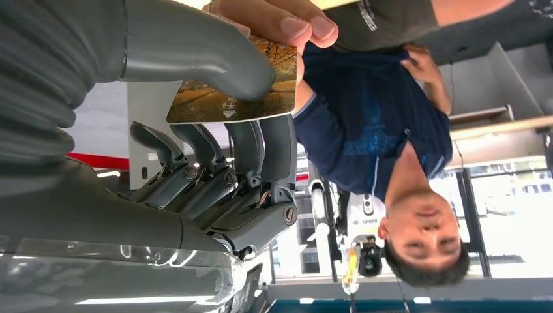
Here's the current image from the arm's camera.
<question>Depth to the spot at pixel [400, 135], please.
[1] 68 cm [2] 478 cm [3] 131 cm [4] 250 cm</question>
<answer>1</answer>
